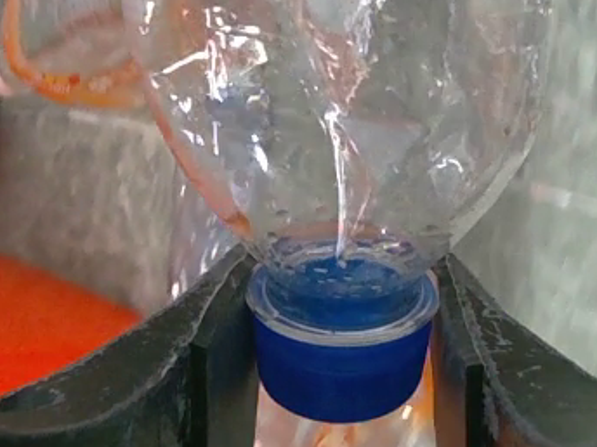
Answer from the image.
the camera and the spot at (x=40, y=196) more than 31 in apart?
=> Nope
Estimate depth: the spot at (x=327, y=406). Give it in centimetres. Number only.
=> 12.0
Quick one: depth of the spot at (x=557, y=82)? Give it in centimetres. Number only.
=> 37.8
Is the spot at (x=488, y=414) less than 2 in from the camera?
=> Nope
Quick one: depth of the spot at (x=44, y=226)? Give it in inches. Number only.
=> 22.5
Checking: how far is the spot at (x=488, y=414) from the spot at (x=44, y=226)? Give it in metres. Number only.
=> 0.535
